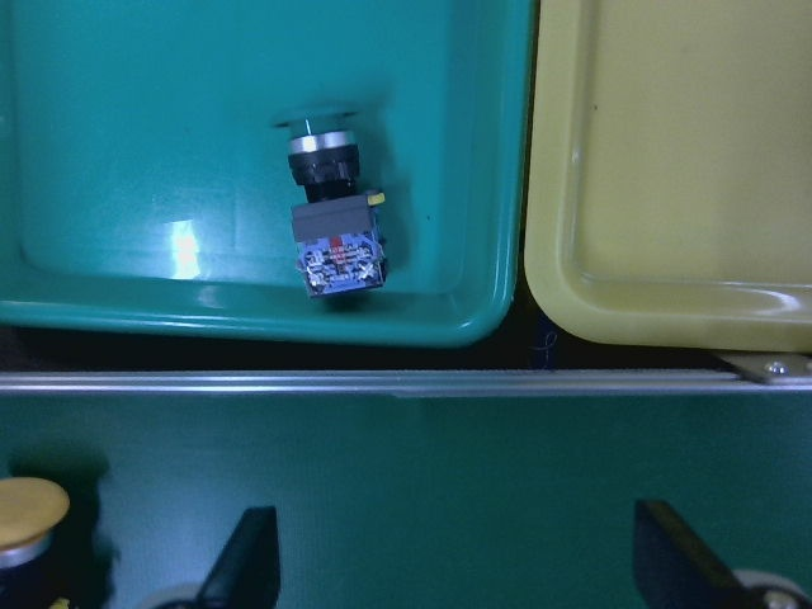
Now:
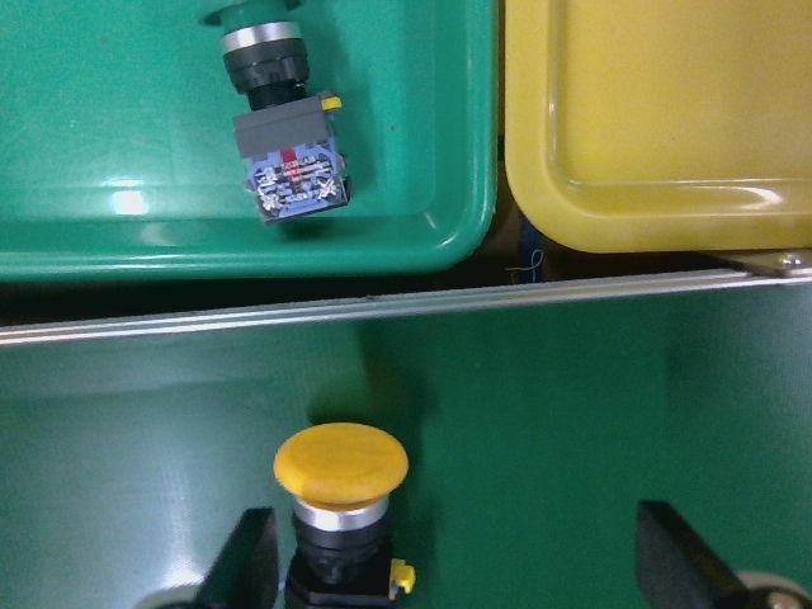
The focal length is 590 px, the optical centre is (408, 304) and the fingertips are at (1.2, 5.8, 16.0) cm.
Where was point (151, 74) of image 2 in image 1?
[224, 161]
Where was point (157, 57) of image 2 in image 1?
[232, 148]
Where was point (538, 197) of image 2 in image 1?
[551, 290]
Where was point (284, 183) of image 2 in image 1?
[330, 264]
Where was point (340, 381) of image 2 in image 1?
[364, 449]
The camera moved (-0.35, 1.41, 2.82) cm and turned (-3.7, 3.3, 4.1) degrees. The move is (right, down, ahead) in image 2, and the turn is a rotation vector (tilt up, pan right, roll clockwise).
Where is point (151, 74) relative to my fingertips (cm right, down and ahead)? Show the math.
Same point in image 1: (224, 161)
Lens distortion: small
Corrected for the turn = (224, 161) rotated by (3.7, -3.3, -4.1) degrees = (171, 132)
Disparity in y = 132 - 74 = 58 px
Pixels from centre = 132 - 304 = -172 px
Depth = (focal length * move down - pixels from centre * move ahead) / disparity = (590 * 1.41 - (-172) * 2.82) / 58 = (831.9 - (-485.04)) / 58 = 1316.94 / 58 = 22.7 cm
Right of the camera = (x - centre x) * depth / focal length = (151 - 408) * 22.7 / 590 = -9.9 cm
Down from the camera = (y - centre y) * depth / focal length = (74 - 304) * 22.7 / 590 = -8.8 cm
Offset = (right, down, depth) - fingertips = (-9.9, -8.8, 22.7) - (1.2, 5.8, 16.0) = (-11.1, -14.6, 6.7) cm
Is that point where the fingertips would close? no
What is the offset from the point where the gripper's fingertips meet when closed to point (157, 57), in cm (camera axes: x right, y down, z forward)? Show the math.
Same point in image 1: (232, 148)
Lens distortion: small
Corrected for the turn = (232, 148) rotated by (3.7, -3.3, -4.1) degrees = (178, 118)
Disparity in y = 118 - 57 = 61 px
Pixels from centre = 118 - 304 = -186 px
Depth = (focal length * move down - pixels from centre * move ahead) / disparity = (590 * 1.41 - (-186) * 2.82) / 61 = (831.9 - (-524.52)) / 61 = 1356.42 / 61 = 22.2 cm
Right of the camera = (x - centre x) * depth / focal length = (157 - 408) * 22.2 / 590 = -9.4 cm
Down from the camera = (y - centre y) * depth / focal length = (57 - 304) * 22.2 / 590 = -9.3 cm
Offset = (right, down, depth) - fingertips = (-9.4, -9.3, 22.2) - (1.2, 5.8, 16.0) = (-10.6, -15.1, 6.2) cm
Is that point where the fingertips would close? no
